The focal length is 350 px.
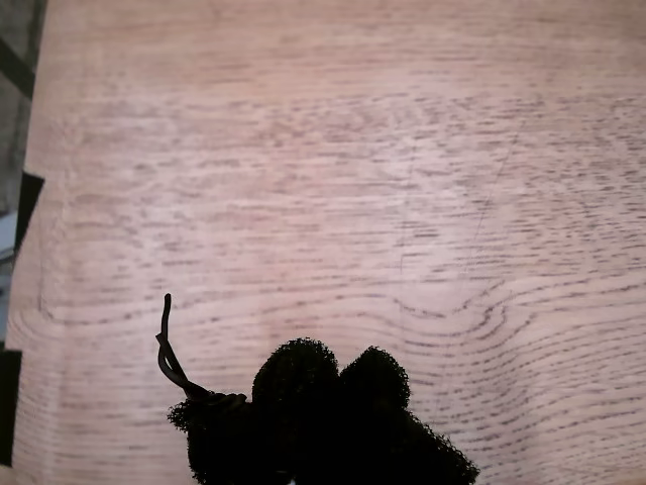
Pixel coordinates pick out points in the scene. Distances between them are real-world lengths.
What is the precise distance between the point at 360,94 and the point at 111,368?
14.2 centimetres

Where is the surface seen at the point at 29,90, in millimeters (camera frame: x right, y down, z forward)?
(-121, -62, 144)

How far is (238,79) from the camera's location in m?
0.15

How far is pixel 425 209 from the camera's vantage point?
0.14 m

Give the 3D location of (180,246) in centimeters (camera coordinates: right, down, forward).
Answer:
(-5.5, 0.3, 13.4)

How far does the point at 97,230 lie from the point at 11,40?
0.312 feet

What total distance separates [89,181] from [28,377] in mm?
75

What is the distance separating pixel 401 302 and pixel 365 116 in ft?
0.25

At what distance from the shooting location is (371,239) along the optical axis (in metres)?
0.14

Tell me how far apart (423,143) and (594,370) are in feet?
0.35

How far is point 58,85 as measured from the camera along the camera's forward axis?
0.14 m

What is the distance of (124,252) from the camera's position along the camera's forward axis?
5.24 inches

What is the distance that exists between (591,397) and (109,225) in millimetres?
192

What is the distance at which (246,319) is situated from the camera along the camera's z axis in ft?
0.42

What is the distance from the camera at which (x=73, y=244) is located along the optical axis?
0.13 m

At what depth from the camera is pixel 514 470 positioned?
0.12 m

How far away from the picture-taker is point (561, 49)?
15.4 centimetres

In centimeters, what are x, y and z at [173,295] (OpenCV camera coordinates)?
(-5.6, 2.1, 13.1)
